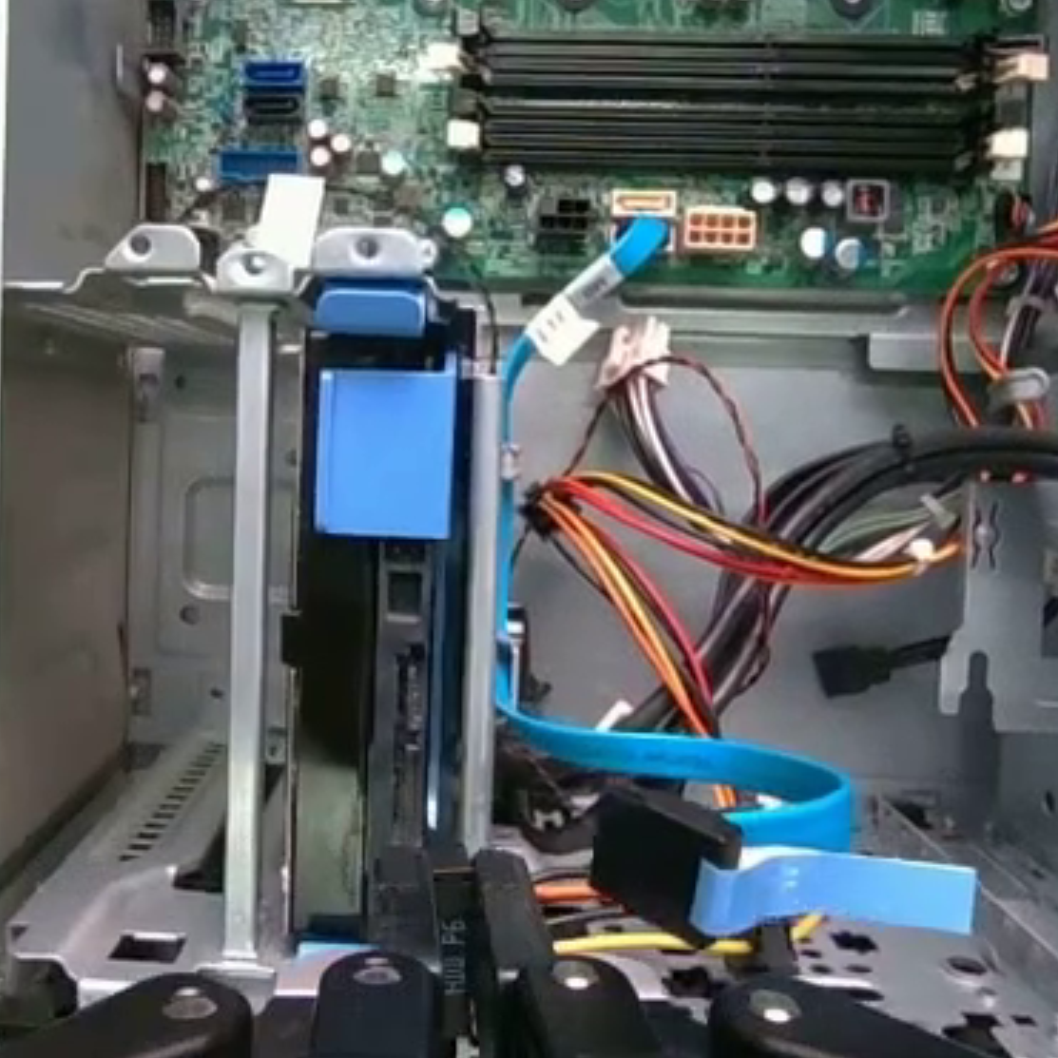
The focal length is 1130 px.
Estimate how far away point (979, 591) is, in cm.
26.8
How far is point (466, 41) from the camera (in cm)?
29.6
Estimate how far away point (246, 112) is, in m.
0.312
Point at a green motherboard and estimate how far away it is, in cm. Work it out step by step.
Position in the image: (537, 4)
Opposite edges: (152, 24), (1034, 31)
Span in the image = sqrt((1034 - 152)^2 + (31 - 24)^2) = 882 px
Physical span: about 24.0 cm
Distance = focal length * physical span / span in the image = 1130 * 24.0 / 882 = 30.7 cm
